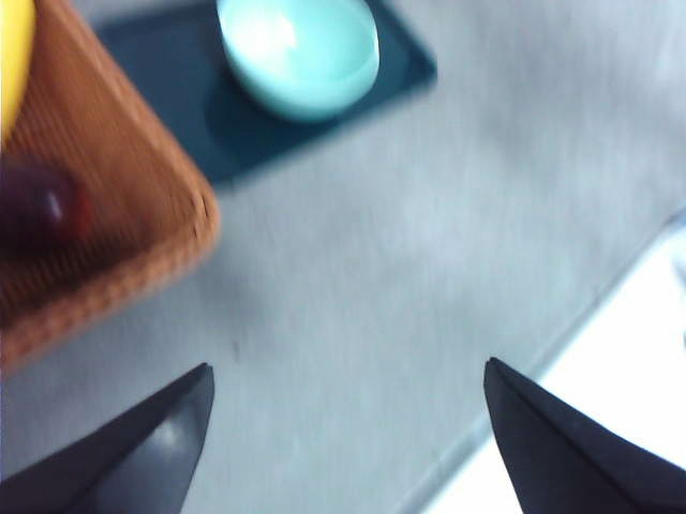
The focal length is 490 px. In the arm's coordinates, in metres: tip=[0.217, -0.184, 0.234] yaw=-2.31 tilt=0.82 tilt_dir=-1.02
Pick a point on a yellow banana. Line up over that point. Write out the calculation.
Yellow banana: pixel (19, 63)
Spot straight below the gripper: (257, 437)
Offset right in the image ≈ -0.163 m
Offset up in the image ≈ 0.202 m
Image right, in the arm's axes = (cos(yaw), sin(yaw)) = (cos(-2.31), sin(-2.31)) = (-0.674, -0.739)
Image up, in the arm's axes = (-sin(yaw), cos(yaw)) = (0.739, -0.674)
Move = offset right × image right + offset up × image up = -0.163 × (-0.674, -0.739) + 0.202 × (0.739, -0.674) = (0.259, -0.016) m
Goal = tip + move = (0.217, -0.184) + (0.259, -0.016) = (0.476, -0.200) m
Distance to move = √(0.259² + (-0.016)²) = 0.259 m
Lined up before the move (within 0.02 m)? 0.259 ≥ 0.02, so no
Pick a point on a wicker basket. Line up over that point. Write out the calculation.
Wicker basket: pixel (87, 122)
Spot straight below the gripper: (257, 437)
Offset right in the image ≈ -0.126 m
Offset up in the image ≈ 0.186 m
Image right, in the arm's axes = (cos(yaw), sin(yaw)) = (cos(-2.31), sin(-2.31)) = (-0.674, -0.739)
Image up, in the arm's axes = (-sin(yaw), cos(yaw)) = (0.739, -0.674)
Move = offset right × image right + offset up × image up = -0.126 × (-0.674, -0.739) + 0.186 × (0.739, -0.674) = (0.222, -0.032) m
Goal = tip + move = (0.217, -0.184) + (0.222, -0.032) = (0.439, -0.216) m
Distance to move = √(0.222² + (-0.032)²) = 0.224 m
Lined up before the move (within 0.02 m)? 0.224 ≥ 0.02, so no
